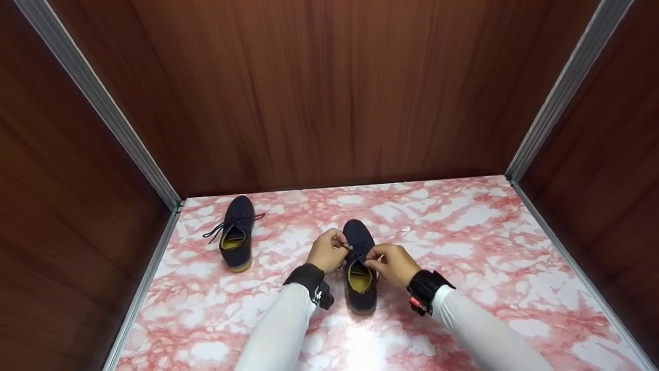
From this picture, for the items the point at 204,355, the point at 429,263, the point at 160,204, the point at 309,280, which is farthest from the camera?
the point at 160,204

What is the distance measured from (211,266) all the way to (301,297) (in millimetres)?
379

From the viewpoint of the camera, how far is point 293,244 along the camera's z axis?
795 millimetres

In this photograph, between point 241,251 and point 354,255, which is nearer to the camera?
point 354,255

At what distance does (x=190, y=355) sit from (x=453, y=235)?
731 mm

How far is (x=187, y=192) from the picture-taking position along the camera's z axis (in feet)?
3.22

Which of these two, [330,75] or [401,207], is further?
[401,207]

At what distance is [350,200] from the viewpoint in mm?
900

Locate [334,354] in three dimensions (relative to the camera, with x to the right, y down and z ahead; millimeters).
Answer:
(22, 363, 591)

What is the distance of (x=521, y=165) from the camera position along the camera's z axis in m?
0.91

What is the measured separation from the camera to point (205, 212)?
90.4 centimetres

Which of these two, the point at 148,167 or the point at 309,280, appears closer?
the point at 309,280

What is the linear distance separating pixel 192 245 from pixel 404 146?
2.363 ft

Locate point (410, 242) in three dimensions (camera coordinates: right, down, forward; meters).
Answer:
(0.245, 0.154, 0.770)

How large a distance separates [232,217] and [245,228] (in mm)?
69

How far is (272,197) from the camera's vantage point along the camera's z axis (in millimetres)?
933

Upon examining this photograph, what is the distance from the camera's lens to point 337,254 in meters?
0.60

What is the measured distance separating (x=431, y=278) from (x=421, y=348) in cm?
17.3

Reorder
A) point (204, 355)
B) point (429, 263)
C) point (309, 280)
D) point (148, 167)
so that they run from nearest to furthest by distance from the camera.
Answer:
point (309, 280) → point (204, 355) → point (429, 263) → point (148, 167)

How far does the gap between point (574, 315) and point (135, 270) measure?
1139 millimetres

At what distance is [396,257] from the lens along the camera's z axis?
1.887 feet

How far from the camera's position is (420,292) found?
20.83 inches

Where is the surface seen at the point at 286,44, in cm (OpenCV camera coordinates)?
(-8.7, -33.3, 63.0)
